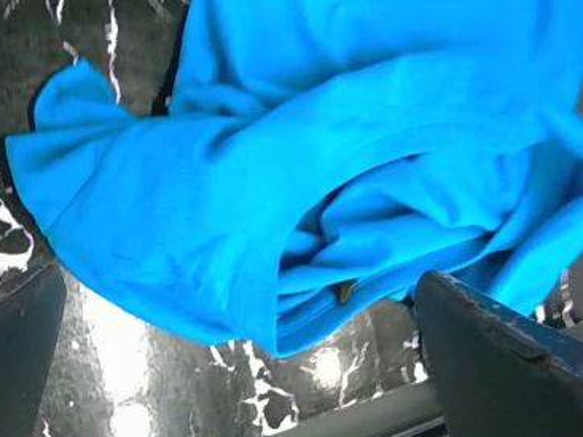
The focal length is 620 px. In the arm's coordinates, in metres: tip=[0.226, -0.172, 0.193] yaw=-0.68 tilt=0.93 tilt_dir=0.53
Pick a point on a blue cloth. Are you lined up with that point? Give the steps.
Blue cloth: pixel (375, 128)
Spot straight below the gripper: (101, 238)
Offset right in the picture: about 0.142 m
Offset up in the picture: about 0.057 m
Picture right, in the arm's axes = (cos(yaw), sin(yaw)) = (cos(-0.68), sin(-0.68)) = (0.778, -0.629)
Picture up, in the arm's axes = (-sin(yaw), cos(yaw)) = (0.629, 0.778)
Move = offset right * picture right + offset up * picture up = 0.142 * (0.778, -0.629) + 0.057 * (0.629, 0.778) = (0.146, -0.045) m
Target = tip + move = (0.226, -0.172) + (0.146, -0.045) = (0.372, -0.217) m
Length of the move = sqrt(0.146^2 + (-0.045)^2) = 0.153 m
Lined up (within 0.02 m)? 0.153 >= 0.02, so no
